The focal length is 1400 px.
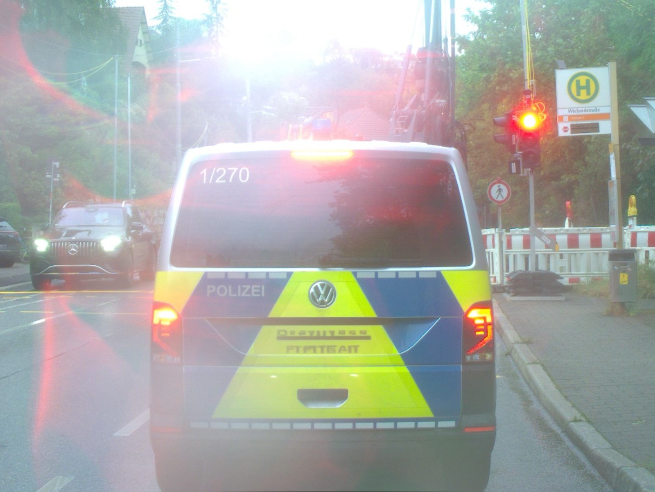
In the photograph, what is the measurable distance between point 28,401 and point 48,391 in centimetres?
64

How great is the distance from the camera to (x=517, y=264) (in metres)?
24.2

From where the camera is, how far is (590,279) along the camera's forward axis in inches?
941

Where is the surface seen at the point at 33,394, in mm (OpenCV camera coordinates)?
(-2564, 1285, 12257)

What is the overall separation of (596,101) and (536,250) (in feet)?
18.3

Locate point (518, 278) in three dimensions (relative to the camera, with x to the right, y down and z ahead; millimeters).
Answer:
(3079, 512, 22562)

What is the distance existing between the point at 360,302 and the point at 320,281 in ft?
0.74

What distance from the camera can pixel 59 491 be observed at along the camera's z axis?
796 cm

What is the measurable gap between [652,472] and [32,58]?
138 feet

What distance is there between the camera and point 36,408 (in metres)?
11.4

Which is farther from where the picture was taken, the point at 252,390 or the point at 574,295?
the point at 574,295

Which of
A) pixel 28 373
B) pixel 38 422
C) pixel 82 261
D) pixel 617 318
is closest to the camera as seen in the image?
pixel 38 422

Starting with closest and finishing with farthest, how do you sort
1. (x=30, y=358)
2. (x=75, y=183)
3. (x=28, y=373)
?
(x=28, y=373), (x=30, y=358), (x=75, y=183)

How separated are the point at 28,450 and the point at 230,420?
112 inches

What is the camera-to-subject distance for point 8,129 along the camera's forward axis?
1197 inches

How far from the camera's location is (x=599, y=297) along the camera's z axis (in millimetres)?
23141

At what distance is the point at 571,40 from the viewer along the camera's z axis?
32580 millimetres

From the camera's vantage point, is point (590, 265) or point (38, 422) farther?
point (590, 265)

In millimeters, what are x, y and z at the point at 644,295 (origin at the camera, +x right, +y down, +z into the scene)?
(4243, 653, 18757)

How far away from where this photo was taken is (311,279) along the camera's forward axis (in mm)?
6984

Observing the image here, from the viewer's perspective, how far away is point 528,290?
872 inches

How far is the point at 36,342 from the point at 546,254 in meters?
9.18

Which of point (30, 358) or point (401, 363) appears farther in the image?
point (30, 358)
